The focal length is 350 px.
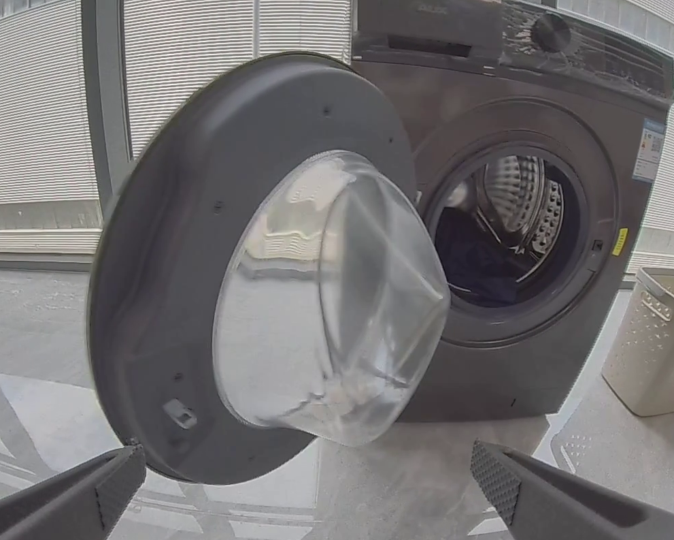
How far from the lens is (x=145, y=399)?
0.202 meters

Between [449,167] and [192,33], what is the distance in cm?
104.8

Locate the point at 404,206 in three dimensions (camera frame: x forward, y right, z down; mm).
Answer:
(359, 70, -65)

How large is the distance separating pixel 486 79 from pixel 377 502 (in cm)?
73.6

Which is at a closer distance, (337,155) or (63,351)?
(337,155)

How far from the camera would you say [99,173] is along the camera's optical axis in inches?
41.28

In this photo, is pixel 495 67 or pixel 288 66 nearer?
pixel 288 66

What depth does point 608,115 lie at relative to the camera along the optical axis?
1.554 feet

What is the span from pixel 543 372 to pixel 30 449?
45.38 inches

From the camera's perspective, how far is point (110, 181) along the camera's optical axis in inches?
42.21

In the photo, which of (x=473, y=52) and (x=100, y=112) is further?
(x=100, y=112)

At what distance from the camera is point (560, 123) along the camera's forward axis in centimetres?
48.9

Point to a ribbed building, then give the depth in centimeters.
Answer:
(3,90), 94.7 centimeters

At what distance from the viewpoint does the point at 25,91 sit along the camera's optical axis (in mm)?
971

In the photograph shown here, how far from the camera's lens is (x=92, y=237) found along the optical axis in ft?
4.211

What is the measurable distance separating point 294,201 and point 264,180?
0.108ft

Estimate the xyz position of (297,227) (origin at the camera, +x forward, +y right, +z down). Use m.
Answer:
(0.264, -0.030, -0.033)

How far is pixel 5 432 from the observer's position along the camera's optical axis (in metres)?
0.561
